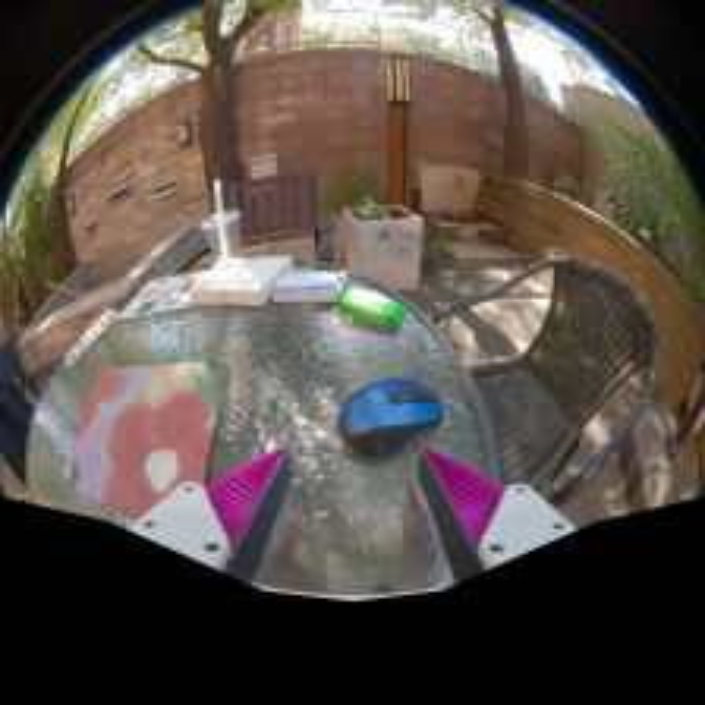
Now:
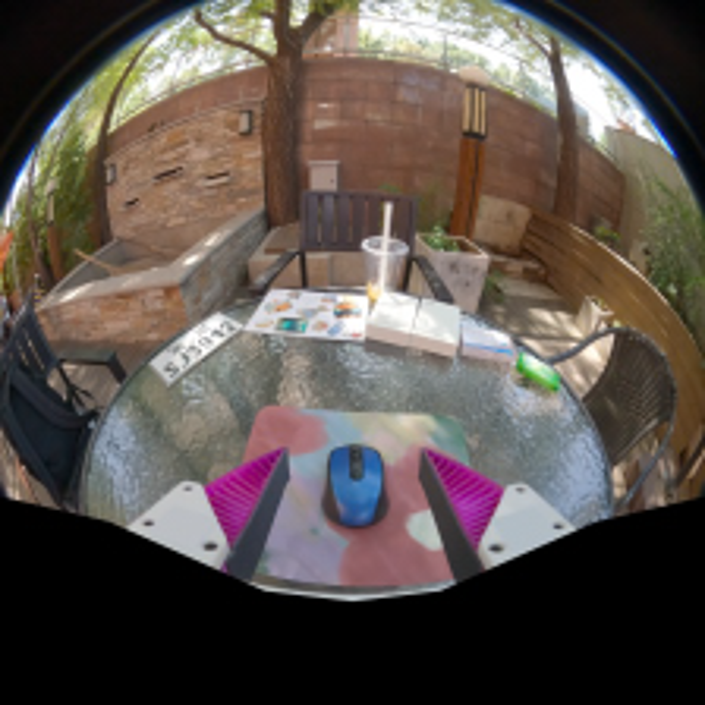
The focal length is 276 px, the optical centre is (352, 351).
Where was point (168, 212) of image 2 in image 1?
[124, 230]
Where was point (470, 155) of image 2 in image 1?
[397, 124]
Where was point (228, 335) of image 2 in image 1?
[108, 324]
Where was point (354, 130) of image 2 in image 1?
[289, 122]
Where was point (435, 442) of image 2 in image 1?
[197, 386]
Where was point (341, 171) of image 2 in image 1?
[281, 163]
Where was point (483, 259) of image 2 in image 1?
[415, 222]
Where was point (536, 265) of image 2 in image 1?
[492, 227]
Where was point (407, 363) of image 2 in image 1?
[213, 318]
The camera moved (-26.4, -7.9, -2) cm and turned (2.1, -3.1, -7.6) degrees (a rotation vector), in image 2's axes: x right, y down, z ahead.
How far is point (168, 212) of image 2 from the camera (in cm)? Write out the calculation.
In image 1: (124, 230)
Lens distortion: too large to triangulate
Estimated depth ≈ 250.8 cm
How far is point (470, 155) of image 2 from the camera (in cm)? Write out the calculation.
In image 1: (397, 124)
Lens distortion: too large to triangulate
Estimated depth ≈ 150.1 cm
